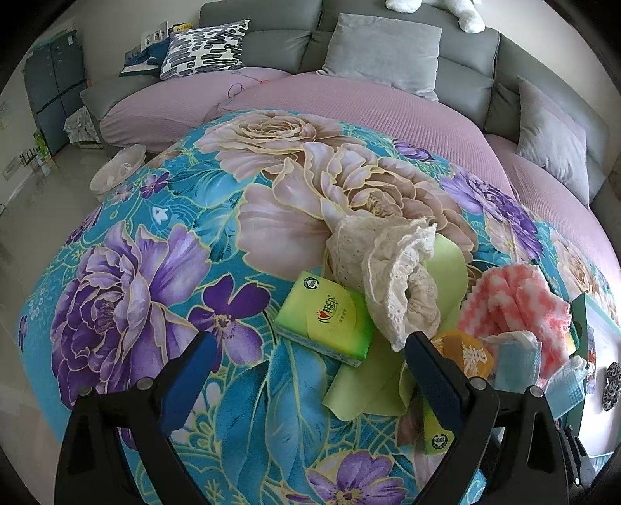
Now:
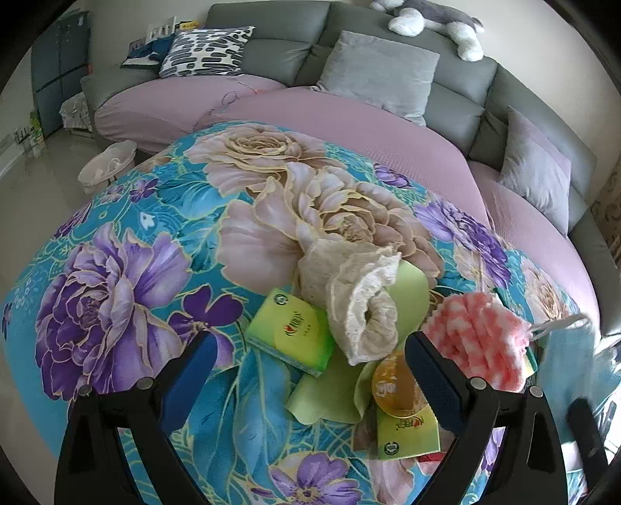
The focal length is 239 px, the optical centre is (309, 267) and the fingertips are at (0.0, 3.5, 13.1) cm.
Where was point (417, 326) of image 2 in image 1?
[458, 304]
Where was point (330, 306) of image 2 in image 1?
[368, 286]
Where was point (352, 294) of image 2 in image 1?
[392, 270]
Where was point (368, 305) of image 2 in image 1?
[408, 282]
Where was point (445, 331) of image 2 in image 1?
[486, 308]
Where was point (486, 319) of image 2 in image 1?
[528, 292]
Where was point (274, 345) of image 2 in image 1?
[307, 335]
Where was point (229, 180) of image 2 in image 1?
[243, 165]
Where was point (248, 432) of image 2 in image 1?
[283, 434]
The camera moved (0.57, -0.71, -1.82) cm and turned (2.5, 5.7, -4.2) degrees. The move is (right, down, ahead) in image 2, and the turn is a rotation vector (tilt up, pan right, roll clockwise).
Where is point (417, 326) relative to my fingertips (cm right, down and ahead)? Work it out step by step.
Match in image 1: (458, 304)
Lens distortion: too large to triangulate
Depth: about 19.9 cm
Right of the camera: about 9.9 cm
Down from the camera: about 5.5 cm
Offset = (right, down, depth) - fingertips = (9.9, 5.5, 19.9) - (0.0, 3.5, 13.1) = (9.9, 2.0, 6.8) cm
Is that point where the fingertips would close? no
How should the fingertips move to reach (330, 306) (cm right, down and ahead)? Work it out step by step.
Match in image 1: (368, 286)
Lens distortion: small
Without the rotation = (368, 286) rotated by (-2.5, -5.7, 4.2) degrees = (342, 299)
Parallax in x = 342 - 330 = 12 px
Pixels from centre = 342 - 309 = 33 px
Depth = (focal length * move right - pixels from centre * move ahead) / parallax = (239 * 0.57 - 33 * (-1.82)) / 12 = (136.23 - (-60.06)) / 12 = 196.29 / 12 = 16.4 cm
Right of the camera = (x - centre x) * depth / focal length = (330 - 309) * 16.4 / 239 = 1.4 cm
Down from the camera = (y - centre y) * depth / focal length = (306 - 267) * 16.4 / 239 = 2.7 cm
Offset = (right, down, depth) - fingertips = (1.4, 2.7, 16.4) - (0.0, 3.5, 13.1) = (1.4, -0.8, 3.3) cm
Is that point where the fingertips would close? no
